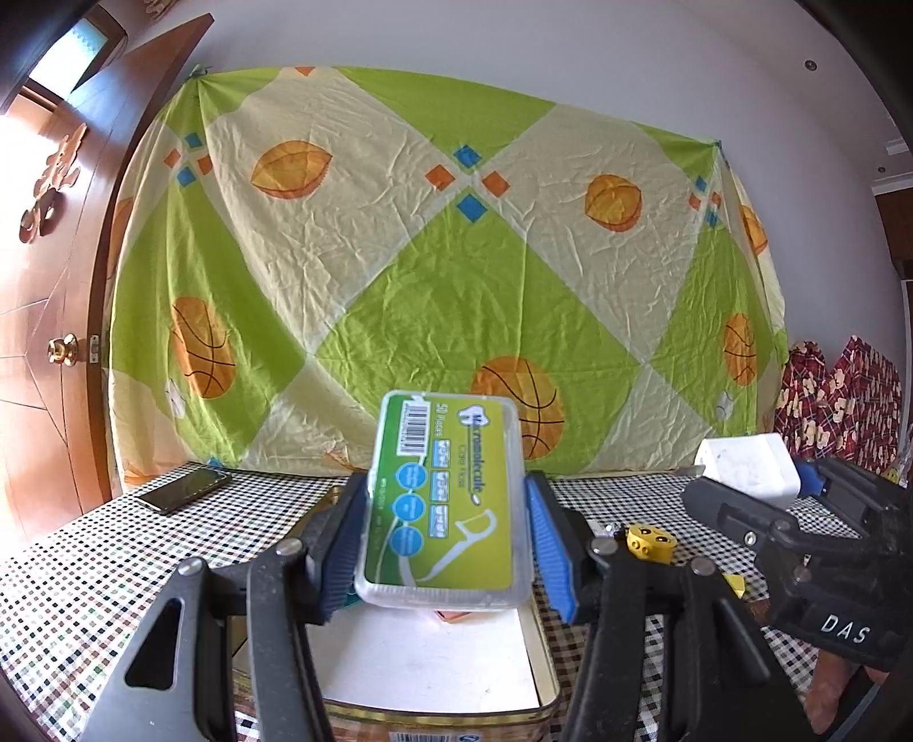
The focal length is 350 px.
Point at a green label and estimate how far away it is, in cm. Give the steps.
Position in the image: (442, 508)
Edges: (374, 488), (507, 494)
Size in pixels = sqrt((507 - 374)**2 + (494 - 488)**2) = 133 px
Real size ~ 4.1 cm
Depth = focal length * real size / size in pixels = 350 * 4.1 / 133 = 10.8 cm
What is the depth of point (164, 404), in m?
0.47
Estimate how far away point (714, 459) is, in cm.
11.5
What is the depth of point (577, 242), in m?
0.51
